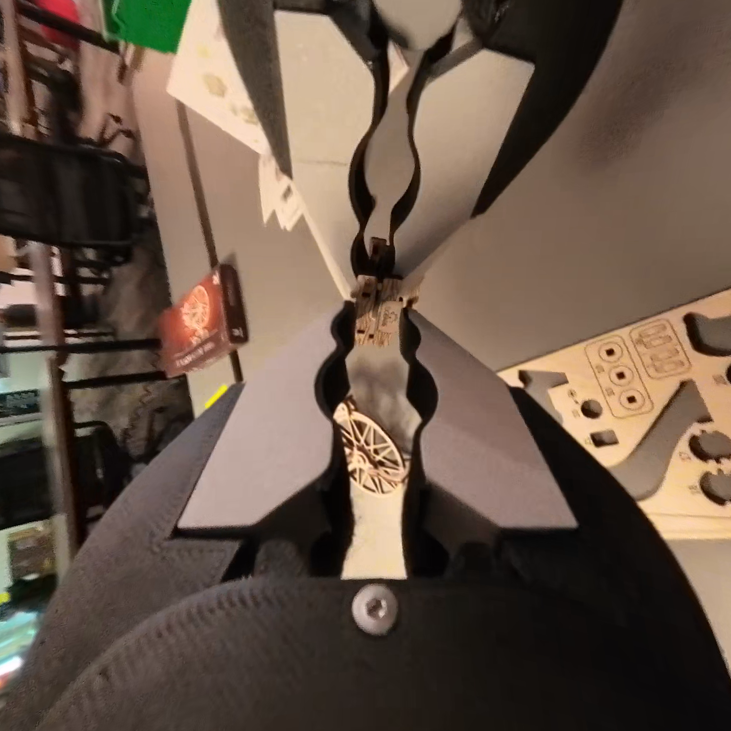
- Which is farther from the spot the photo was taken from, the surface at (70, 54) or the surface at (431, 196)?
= surface at (70, 54)
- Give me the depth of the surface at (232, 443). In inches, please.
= 3.2
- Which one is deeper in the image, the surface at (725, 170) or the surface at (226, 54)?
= surface at (226, 54)
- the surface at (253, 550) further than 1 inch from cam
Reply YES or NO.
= YES.
